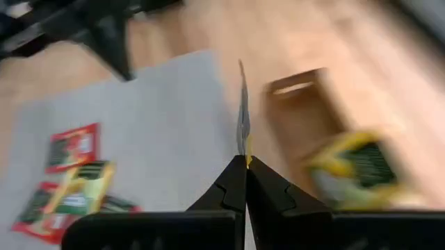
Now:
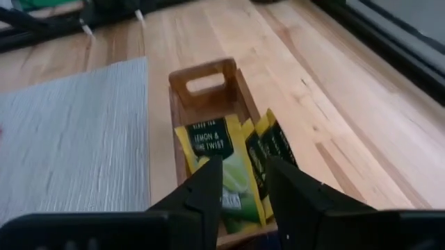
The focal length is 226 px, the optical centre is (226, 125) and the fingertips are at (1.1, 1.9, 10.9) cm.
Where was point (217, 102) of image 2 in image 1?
[298, 101]
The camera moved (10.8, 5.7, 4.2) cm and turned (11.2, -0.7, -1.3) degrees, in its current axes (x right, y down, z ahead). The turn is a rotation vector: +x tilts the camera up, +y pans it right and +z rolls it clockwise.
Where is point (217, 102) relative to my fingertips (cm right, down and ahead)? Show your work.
Match in image 1: (298, 101)
Lens distortion: small
Corrected for the turn = (298, 101) rotated by (-11.2, 0.7, 1.3) degrees = (301, 147)
Shift in x = 301 - 217 = 84 px
Pixels from centre = 301 - 226 = 75 px
Depth = (focal length * move right - pixels from centre * move ahead) / shift = (226 * 10.8 - 75 * 4.2) / 84 = (2440.8 - 315) / 84 = 2125.8 / 84 = 25.3 cm
Right of the camera = (x - centre x) * depth / focal length = (217 - 226) * 25.3 / 226 = -1.0 cm
Down from the camera = (y - centre y) * depth / focal length = (102 - 125) * 25.3 / 226 = -2.6 cm
From the fingertips = (right, down, depth) - fingertips = (-1.0, -2.6, 25.3) - (1.1, 1.9, 10.9) = (-2.1, -4.5, 14.4) cm
Would closing now pinch that exact spot? no
